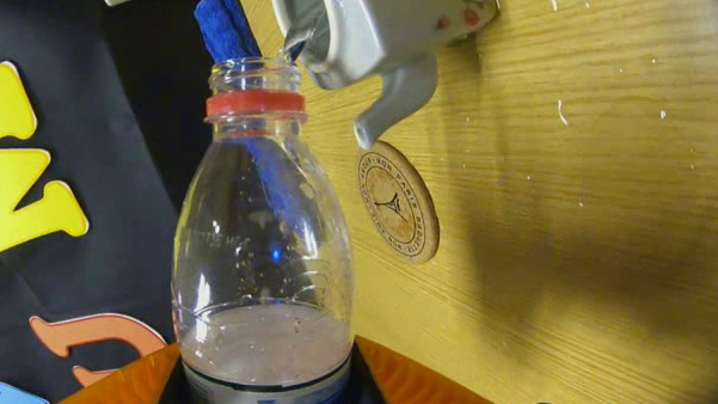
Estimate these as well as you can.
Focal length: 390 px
Point (483, 242) lies at roughly 0.211 m from the camera.
Point (239, 203) lies at roughly 0.092 m from the camera.
Point (329, 239) lies at roughly 0.103 m from the camera.
Point (195, 30) lies at roughly 0.537 m from the camera.
Point (333, 213) lies at roughly 0.108 m from the camera.
Point (344, 136) lies at roughly 0.317 m from the camera.
Looking through the camera, point (227, 279) is about 0.091 m away.
